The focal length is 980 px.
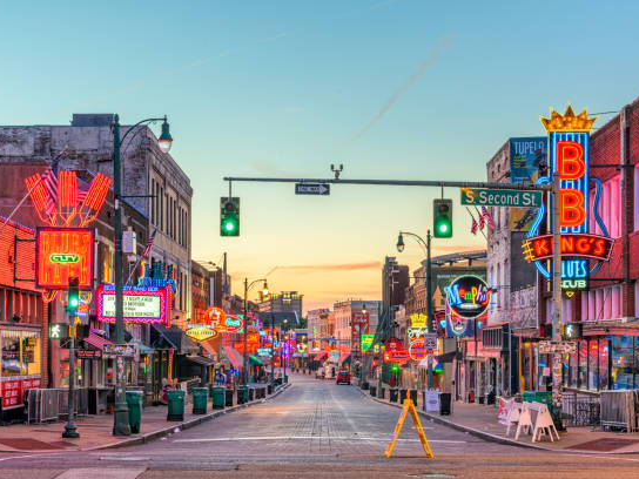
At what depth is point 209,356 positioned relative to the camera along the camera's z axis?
247 ft

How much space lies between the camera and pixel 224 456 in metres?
20.6

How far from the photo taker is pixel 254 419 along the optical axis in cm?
3912

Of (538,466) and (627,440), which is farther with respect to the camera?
(627,440)

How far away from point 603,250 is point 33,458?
20283 mm

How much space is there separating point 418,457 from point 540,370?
2607cm

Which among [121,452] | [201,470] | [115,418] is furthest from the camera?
[115,418]

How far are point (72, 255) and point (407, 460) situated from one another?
16.4 m

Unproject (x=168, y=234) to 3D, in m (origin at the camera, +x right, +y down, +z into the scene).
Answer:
(-9.56, -0.33, 62.00)

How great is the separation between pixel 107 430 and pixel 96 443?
4.84 meters

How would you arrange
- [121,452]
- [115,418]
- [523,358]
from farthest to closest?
[523,358], [115,418], [121,452]

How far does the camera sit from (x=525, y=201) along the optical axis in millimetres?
26208

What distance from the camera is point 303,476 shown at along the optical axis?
15999 millimetres

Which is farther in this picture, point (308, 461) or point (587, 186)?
point (587, 186)

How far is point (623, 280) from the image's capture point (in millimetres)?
33569

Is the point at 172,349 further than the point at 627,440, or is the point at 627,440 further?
the point at 172,349

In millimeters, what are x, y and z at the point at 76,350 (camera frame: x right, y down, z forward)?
(-9327, 4268, 37623)

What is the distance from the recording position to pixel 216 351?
7841 cm

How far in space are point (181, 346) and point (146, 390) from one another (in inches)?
230

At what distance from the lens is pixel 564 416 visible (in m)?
32.9

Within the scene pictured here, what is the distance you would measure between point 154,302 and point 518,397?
1614 centimetres

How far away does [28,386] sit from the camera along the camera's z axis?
33.8 m

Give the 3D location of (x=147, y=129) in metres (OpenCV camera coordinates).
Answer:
(-9.68, -6.17, 55.03)
